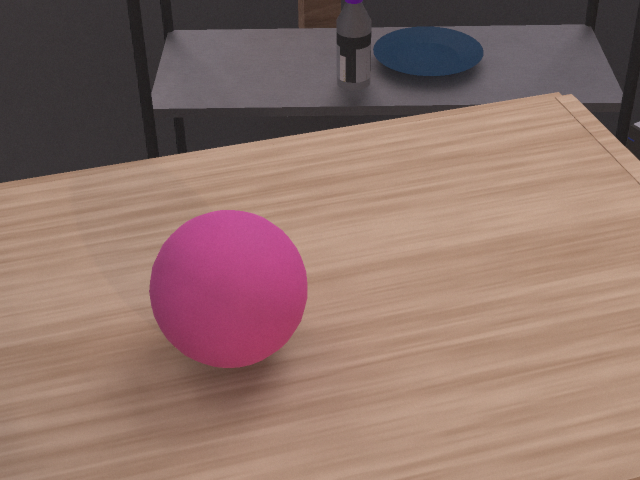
The ball at [228, 288] sits 243 mm from the camera.
The distance separating the ball at [228, 288] and the surface at [281, 434] is roughly 38 mm.
In camera coordinates, the surface at [564, 85] has a depth of 1779 mm.
From the look of it, the surface at [590, 311] is 284 mm from the camera.
From where the picture was taken, the surface at [253, 103] is about 1746 mm away.
From the lens, the surface at [290, 119] is about 2296 mm away.
The scene depth at the surface at [80, 95] is 2399 mm.
Comparing how far the surface at [281, 434] and the surface at [299, 192] are from the camera, the farther is the surface at [299, 192].
